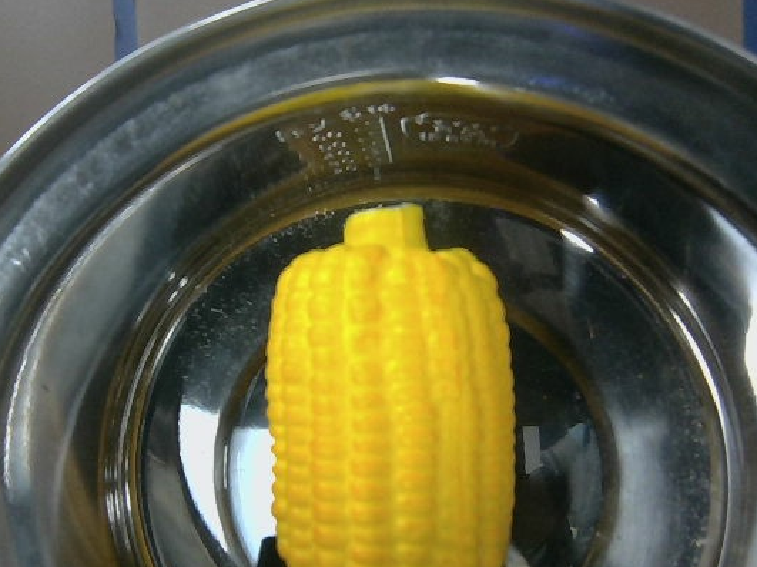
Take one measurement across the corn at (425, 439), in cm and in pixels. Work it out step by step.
True size: about 5.1 cm
Endpoints: (274, 439), (512, 439)
Apparent size = 512 - 274 = 238 px
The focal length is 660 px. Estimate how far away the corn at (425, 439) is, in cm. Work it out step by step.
Distance from the camera = focal length * true size / apparent size = 660 * 5.1 / 238 = 14.1 cm
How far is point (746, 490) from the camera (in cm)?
16.9
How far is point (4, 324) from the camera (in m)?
0.150
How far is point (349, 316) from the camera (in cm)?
13.5
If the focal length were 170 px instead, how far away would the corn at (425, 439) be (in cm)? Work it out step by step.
Distance from the camera = focal length * true size / apparent size = 170 * 5.1 / 238 = 3.6 cm
